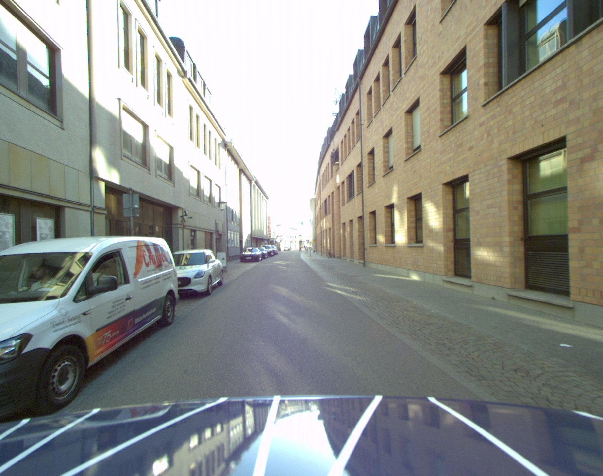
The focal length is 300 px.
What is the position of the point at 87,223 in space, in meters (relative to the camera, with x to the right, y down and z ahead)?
(-6.67, -0.45, 8.82)

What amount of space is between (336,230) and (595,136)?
2577cm

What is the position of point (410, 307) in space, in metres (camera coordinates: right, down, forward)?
(2.81, 1.84, 8.11)

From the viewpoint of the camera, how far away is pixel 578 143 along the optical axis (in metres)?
5.90

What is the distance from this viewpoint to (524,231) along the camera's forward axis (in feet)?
24.8

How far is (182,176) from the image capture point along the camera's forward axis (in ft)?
57.2

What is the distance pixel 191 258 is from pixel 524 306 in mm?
9210

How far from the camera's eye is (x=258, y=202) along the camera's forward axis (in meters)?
53.3

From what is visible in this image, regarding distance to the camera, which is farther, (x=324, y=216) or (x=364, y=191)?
(x=324, y=216)

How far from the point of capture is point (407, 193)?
44.4 feet

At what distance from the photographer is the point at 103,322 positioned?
3541mm

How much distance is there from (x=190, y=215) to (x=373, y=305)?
14.5 metres

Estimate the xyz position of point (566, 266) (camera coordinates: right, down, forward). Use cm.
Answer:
(535, 58, 657)

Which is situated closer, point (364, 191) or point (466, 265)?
point (466, 265)

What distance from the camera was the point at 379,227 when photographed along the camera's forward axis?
57.5 feet

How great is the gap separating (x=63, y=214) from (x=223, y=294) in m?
5.24

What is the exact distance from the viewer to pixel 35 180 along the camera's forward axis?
22.4 feet

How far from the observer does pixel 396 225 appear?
14.9m

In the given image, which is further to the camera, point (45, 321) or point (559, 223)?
point (559, 223)

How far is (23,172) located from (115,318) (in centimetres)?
543

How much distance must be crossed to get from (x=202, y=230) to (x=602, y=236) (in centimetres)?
1994

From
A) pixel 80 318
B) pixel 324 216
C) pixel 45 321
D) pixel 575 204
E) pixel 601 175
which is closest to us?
pixel 45 321

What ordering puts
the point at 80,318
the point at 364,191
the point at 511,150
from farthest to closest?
the point at 364,191
the point at 511,150
the point at 80,318
